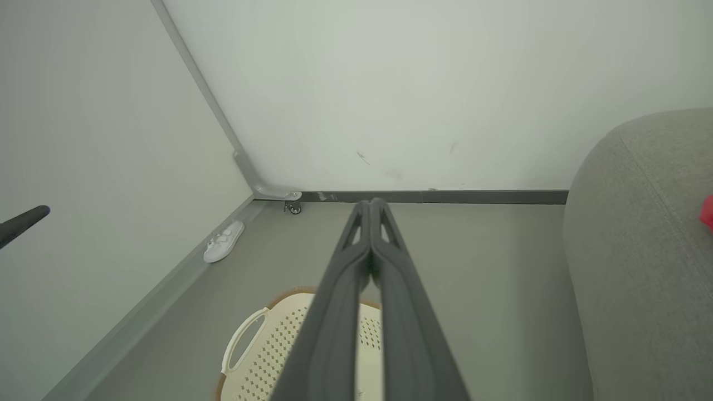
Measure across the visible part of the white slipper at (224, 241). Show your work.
Real size ≈ 16.8 cm
Edge pixels: (205, 261), (242, 223)
Apparent size = √((242 − 205)² + (261 − 223)²) = 53 px
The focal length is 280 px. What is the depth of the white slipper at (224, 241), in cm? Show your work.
Distance from the camera = focal length × real size / apparent size = 280 × 16.8 / 53 = 88.8 cm
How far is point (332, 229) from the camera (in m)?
0.831
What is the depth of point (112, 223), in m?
0.622
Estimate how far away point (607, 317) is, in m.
0.281
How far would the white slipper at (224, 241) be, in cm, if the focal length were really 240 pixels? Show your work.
Distance from the camera = focal length × real size / apparent size = 240 × 16.8 / 53 = 76.1 cm
